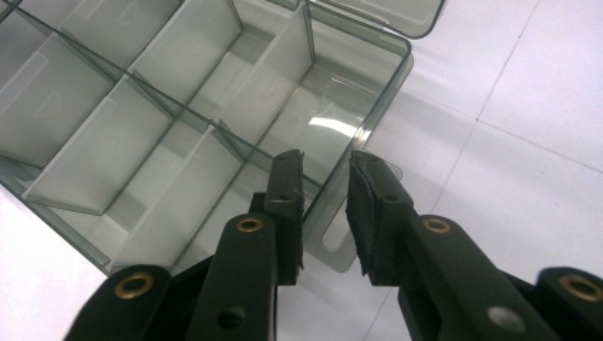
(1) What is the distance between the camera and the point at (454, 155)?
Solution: Looks like 143 mm.
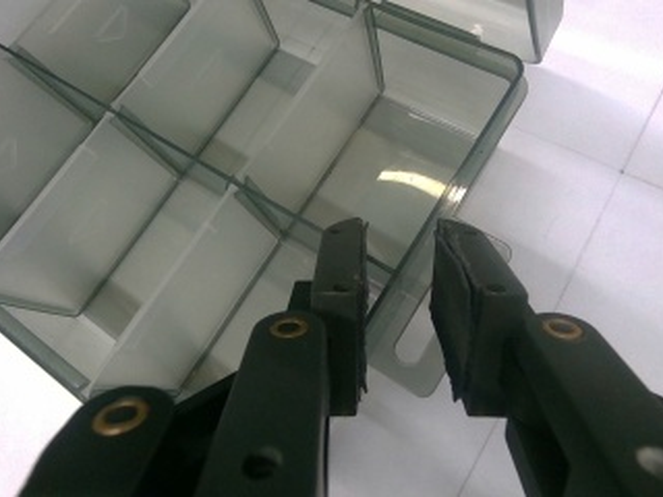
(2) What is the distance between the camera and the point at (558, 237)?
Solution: Looks like 137 mm.
